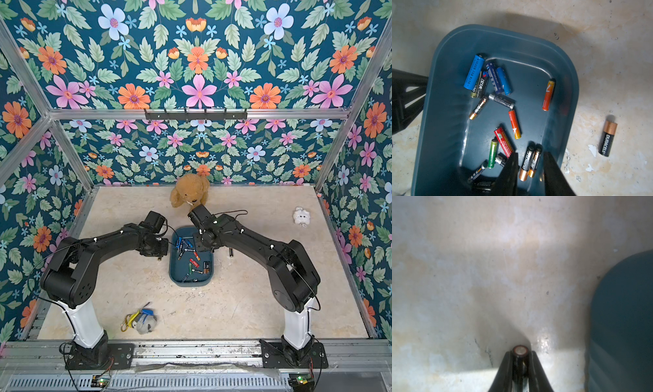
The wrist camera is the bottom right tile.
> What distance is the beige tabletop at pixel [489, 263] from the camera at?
8.2 cm.
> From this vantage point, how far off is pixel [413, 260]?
7.8 cm.
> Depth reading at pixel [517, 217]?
7.8 cm.
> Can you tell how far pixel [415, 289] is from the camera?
8.1 cm.
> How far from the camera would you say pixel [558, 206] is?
7.9 cm.
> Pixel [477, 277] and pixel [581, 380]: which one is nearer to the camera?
Pixel [477, 277].
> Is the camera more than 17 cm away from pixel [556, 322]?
Nope.
